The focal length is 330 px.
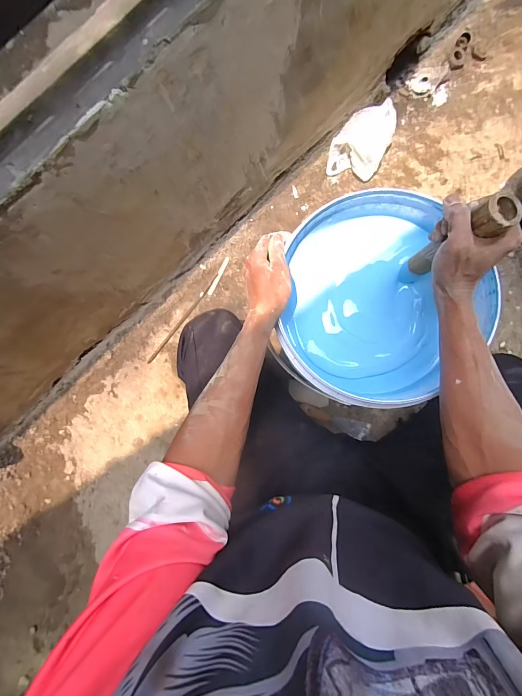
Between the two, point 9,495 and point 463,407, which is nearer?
point 463,407

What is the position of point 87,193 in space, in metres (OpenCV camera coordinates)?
(-0.259, -0.231, 0.485)

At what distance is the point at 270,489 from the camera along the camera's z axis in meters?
0.487

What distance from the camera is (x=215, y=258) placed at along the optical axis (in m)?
0.864

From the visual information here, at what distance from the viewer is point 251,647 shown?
0.229 m

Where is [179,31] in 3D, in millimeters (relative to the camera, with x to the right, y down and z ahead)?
(-103, -401, 412)

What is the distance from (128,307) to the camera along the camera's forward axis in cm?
81.1

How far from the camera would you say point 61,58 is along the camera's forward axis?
0.420 m

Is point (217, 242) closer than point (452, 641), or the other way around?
point (452, 641)

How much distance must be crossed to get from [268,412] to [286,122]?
1.994 feet

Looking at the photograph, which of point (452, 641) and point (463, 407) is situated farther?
point (463, 407)

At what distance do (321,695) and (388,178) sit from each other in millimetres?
965

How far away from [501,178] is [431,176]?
0.557 feet

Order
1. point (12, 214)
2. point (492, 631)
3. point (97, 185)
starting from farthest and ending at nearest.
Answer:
point (97, 185)
point (12, 214)
point (492, 631)

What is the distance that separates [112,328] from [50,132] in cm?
48.1

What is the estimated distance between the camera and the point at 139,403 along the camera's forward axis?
838mm

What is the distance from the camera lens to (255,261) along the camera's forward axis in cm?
44.6

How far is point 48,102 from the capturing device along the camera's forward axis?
41.2cm

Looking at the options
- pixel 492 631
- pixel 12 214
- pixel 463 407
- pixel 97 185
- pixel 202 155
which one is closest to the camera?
pixel 492 631

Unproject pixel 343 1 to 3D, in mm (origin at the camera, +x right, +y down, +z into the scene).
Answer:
(141, -594, 558)

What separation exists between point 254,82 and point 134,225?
323mm

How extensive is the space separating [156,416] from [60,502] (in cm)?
34.5

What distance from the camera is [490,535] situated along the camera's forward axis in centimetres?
29.1
